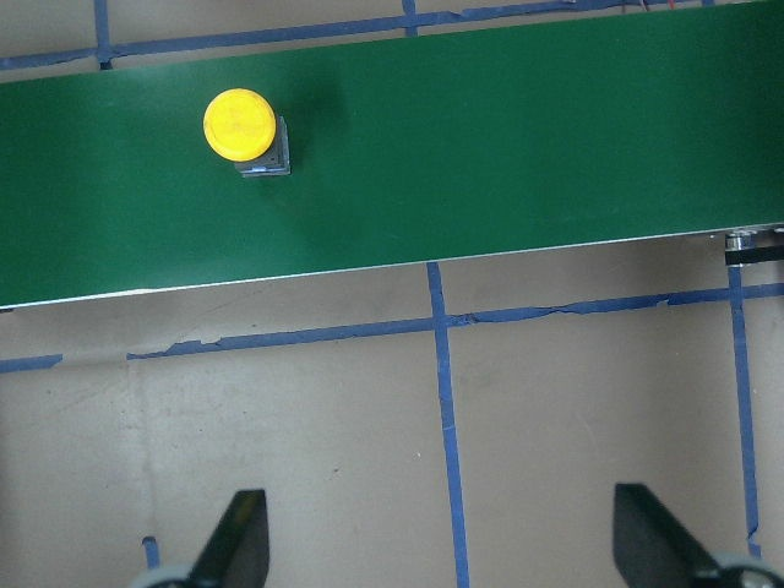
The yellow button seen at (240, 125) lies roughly 0.24 metres from the fingertips.
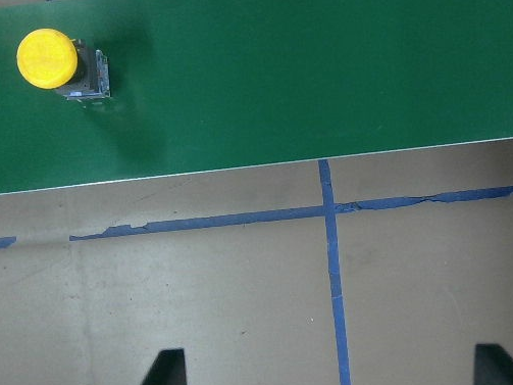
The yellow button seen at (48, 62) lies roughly 0.28 metres from the fingertips.
